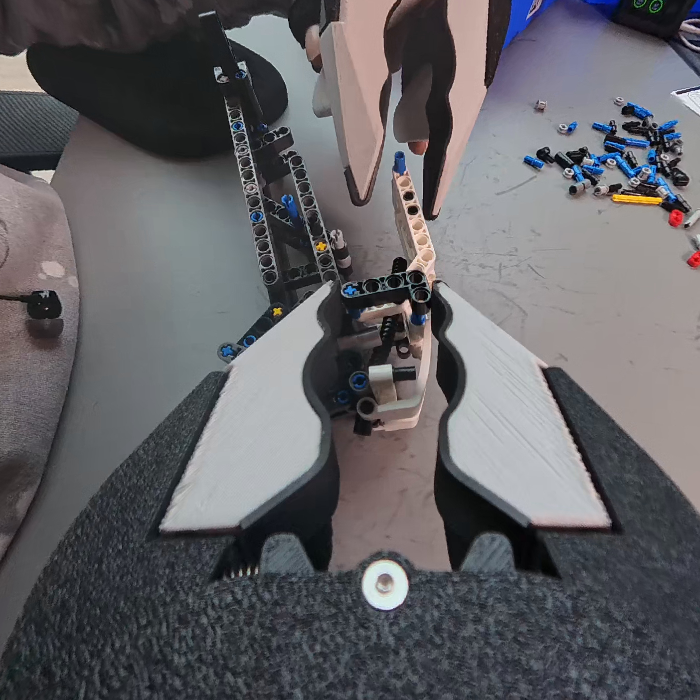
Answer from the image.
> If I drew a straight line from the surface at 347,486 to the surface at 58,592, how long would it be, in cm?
~13.5 cm
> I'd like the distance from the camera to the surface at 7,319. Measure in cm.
Looks like 18.6 cm.
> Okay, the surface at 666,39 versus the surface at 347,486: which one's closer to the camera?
The surface at 347,486 is in front.
